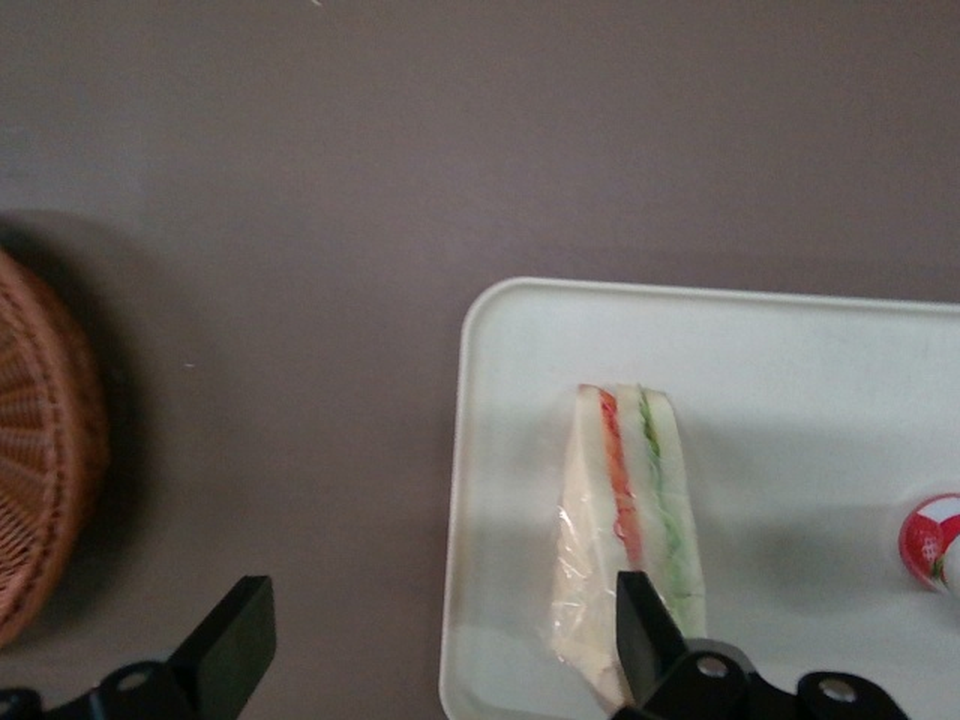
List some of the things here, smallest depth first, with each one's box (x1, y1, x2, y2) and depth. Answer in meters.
1. wrapped sandwich: [550, 386, 705, 711], 0.254 m
2. white tray: [440, 279, 960, 720], 0.294 m
3. brown wicker basket: [0, 252, 108, 646], 0.301 m

